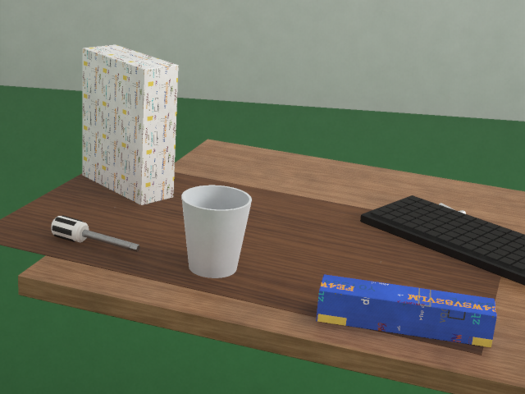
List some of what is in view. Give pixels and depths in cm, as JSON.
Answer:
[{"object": "box", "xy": [407, 310], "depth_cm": 99.1}, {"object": "cup", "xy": [215, 228], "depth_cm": 106.8}]

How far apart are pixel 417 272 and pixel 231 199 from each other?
0.850 feet

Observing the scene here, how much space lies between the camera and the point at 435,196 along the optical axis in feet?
4.71

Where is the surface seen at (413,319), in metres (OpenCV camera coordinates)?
(0.168, 0.136, 0.993)

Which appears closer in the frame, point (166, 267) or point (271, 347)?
point (271, 347)

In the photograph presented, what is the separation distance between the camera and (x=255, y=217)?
4.250ft

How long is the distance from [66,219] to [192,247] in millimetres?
188

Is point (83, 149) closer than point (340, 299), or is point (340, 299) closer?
point (340, 299)

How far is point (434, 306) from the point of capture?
3.230 ft

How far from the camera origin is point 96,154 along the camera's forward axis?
136.8 centimetres

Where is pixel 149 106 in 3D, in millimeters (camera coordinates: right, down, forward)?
(-159, -128, 1263)

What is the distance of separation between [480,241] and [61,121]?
3.10m

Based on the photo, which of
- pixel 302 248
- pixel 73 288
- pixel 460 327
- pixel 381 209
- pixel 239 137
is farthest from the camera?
pixel 239 137

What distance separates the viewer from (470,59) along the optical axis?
14.864ft

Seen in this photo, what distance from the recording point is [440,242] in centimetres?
122.2

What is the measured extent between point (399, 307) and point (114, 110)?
0.55 m

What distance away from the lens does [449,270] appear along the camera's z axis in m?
1.17

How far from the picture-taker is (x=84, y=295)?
41.57 inches
